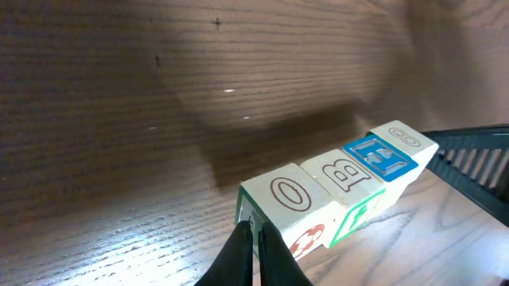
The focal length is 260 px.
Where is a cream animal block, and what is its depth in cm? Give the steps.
Pixel: (283, 198)
Edges: (262, 174), (310, 250)
Size in pixels = sqrt((310 - 262)^2 + (250 - 174)^2) = 90 px
Actual size: about 3.7 cm
Depth = focal length * actual size / size in pixels = 260 * 3.7 / 90 = 10.7 cm
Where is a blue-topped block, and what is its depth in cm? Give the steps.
Pixel: (387, 162)
Edges: (357, 140), (404, 173)
Size in pixels = sqrt((404 - 357)^2 + (173 - 140)^2) = 57 px
Actual size: about 2.7 cm
Depth = focal length * actual size / size in pixels = 260 * 2.7 / 57 = 12.3 cm
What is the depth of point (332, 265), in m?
0.189
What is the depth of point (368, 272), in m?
0.213
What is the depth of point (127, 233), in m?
0.115
